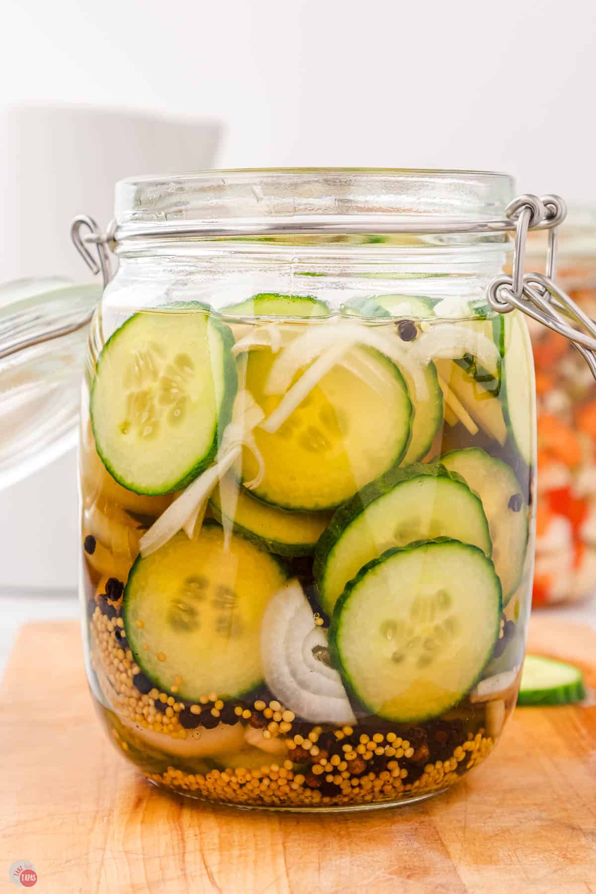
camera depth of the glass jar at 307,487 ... 38.3 cm
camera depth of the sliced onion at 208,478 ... 39.2 cm
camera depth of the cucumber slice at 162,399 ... 39.9 cm
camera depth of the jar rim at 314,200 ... 39.9 cm
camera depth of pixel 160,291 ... 42.1 cm
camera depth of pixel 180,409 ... 39.6 cm
